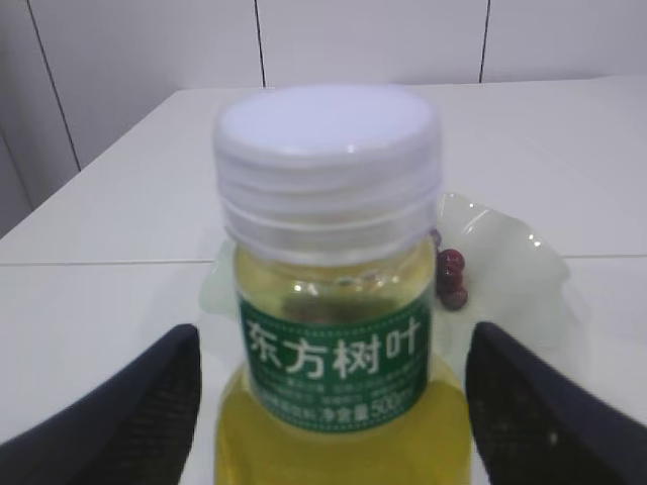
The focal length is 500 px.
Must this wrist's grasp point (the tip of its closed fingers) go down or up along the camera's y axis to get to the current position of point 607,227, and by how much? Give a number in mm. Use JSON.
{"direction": "up", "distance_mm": 30}

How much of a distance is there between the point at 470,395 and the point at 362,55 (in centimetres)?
85.3

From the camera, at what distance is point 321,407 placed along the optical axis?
0.301ft

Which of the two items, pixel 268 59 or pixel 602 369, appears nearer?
pixel 602 369

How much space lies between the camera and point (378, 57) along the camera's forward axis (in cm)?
89.5

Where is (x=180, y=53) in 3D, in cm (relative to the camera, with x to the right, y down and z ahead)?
(-26.0, -31.3, 90.8)

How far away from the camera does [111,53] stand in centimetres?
91.4

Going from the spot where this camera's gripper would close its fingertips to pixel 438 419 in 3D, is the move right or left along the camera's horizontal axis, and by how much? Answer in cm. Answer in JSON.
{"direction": "right", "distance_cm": 2.1}

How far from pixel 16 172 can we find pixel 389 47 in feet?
2.63

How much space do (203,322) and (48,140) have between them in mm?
847

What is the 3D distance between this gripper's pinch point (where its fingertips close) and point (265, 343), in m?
0.03

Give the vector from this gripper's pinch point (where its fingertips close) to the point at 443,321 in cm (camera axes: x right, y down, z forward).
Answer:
(7.9, 3.4, 21.8)

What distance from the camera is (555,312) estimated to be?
0.28 metres

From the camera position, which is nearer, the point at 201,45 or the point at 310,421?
the point at 310,421

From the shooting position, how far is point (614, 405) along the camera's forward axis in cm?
27.6

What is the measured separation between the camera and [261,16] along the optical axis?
2.851 ft

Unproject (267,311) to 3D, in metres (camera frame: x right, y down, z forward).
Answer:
(-0.010, 0.015, 0.087)

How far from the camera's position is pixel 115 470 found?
0.249 feet

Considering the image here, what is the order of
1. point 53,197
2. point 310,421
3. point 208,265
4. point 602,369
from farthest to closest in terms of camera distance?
point 53,197
point 208,265
point 602,369
point 310,421

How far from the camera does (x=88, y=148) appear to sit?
101.6 cm

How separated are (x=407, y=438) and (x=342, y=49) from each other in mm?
870

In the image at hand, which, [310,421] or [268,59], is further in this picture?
[268,59]

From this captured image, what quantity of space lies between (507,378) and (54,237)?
0.47 metres

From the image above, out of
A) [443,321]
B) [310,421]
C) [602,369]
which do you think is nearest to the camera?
[310,421]

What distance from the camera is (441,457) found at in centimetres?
9.9

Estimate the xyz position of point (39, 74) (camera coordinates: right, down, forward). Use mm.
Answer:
(-532, -284, 940)

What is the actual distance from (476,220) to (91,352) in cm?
28.2
